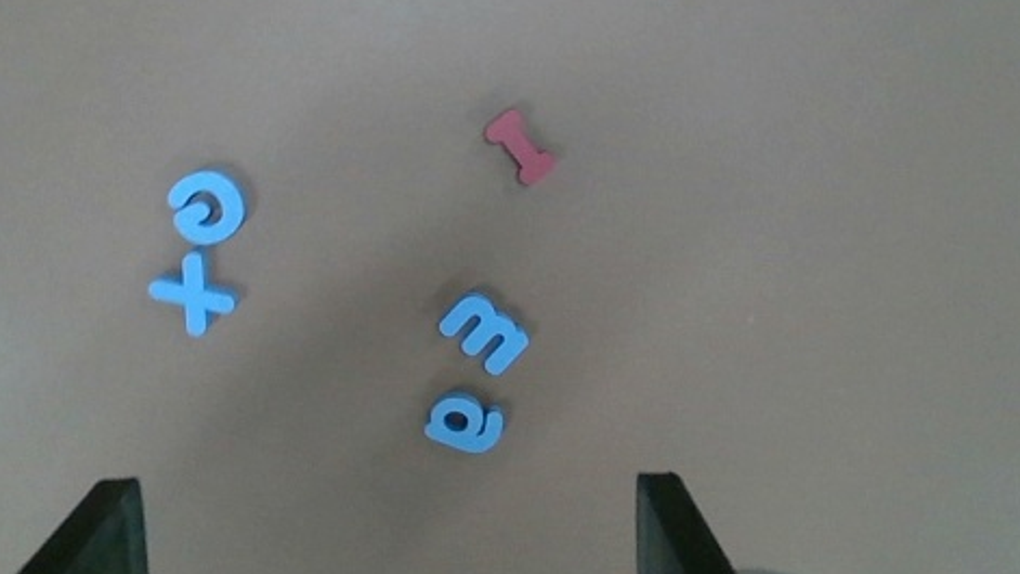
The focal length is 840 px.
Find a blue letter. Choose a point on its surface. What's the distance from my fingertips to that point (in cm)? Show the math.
Where the fingertips would meet: at (391, 488), depth ~ 16.4 cm
Blue letter: at (497, 330), depth ~ 37.5 cm
Ahead = object depth - fingertip depth = 37.5 - 16.4 = 21.1 cm
Right of the fingertips ~ 3.3 cm
Down from the fingertips ~ 0.6 cm
Straight-line distance = sqrt(ahead**2 + right**2 + down**2) = sqrt(21.1**2 + 3.3**2 + 0.6**2) = 21.4 cm
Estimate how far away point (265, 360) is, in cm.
38.1
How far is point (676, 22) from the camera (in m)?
0.358
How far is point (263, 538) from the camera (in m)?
0.397
